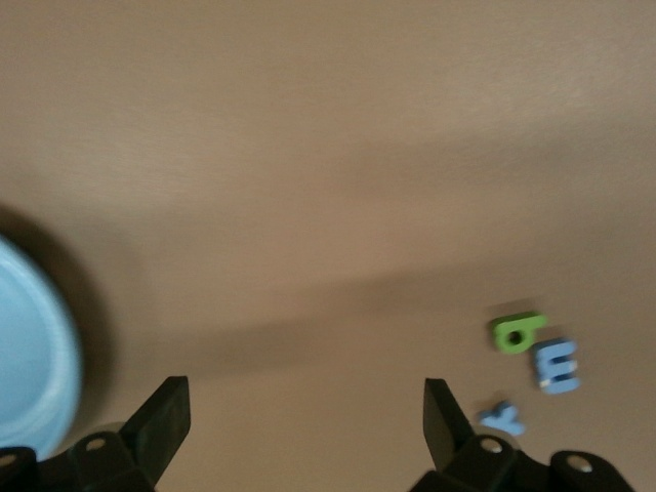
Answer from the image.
[INFO] the blue plate near (31, 359) left-right offset relative to the gripper: 19.0 centimeters left.
[INFO] the blue plate near (31, 359) along-axis offset from the jaw tips: 9.6 centimeters.
